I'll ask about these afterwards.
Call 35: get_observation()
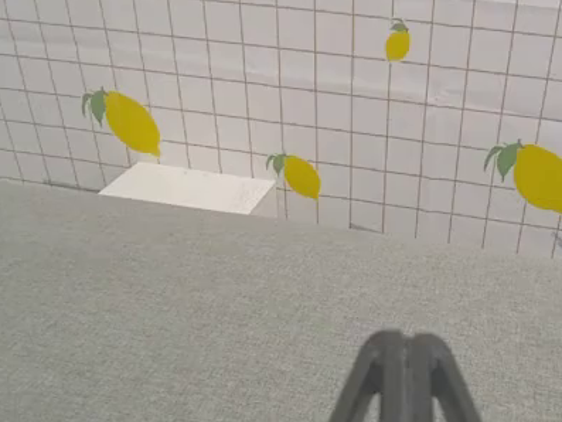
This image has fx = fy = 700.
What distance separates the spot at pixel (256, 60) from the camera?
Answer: 95.6 cm.
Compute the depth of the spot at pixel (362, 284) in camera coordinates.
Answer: 40.2 cm.
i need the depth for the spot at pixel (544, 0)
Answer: 79.9 cm.
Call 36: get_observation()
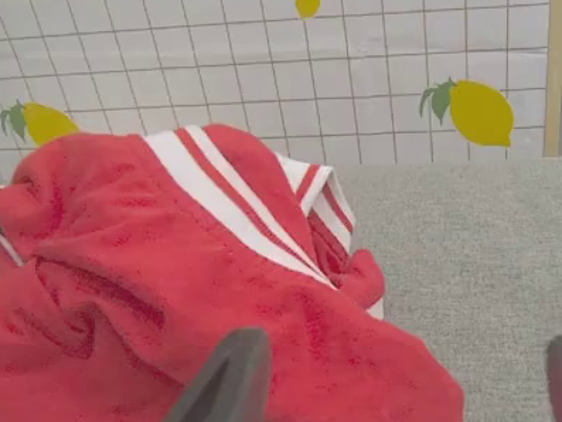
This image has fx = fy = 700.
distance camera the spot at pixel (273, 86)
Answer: 93.7 cm.
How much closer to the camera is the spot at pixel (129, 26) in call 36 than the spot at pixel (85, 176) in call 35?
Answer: 19.1 cm.
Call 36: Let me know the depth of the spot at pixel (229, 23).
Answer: 90.9 cm.
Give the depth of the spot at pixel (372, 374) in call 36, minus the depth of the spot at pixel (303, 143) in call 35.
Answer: -81.0 cm.
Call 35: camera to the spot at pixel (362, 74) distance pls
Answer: 91.5 cm.
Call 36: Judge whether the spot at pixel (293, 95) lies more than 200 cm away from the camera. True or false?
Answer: False.
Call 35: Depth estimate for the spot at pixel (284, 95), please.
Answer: 96.5 cm.
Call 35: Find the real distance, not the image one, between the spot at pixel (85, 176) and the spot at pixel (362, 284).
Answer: 81.2 cm.
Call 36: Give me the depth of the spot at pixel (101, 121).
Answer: 102.0 cm.
